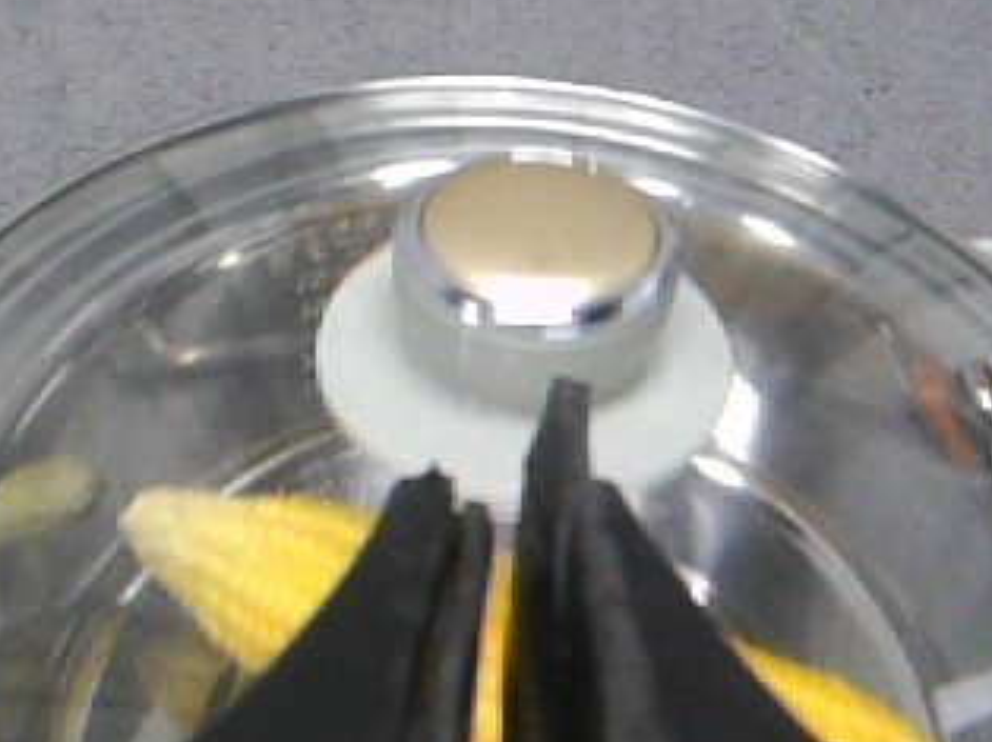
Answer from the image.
width across the lid knob at (532, 263) ... 4 cm.
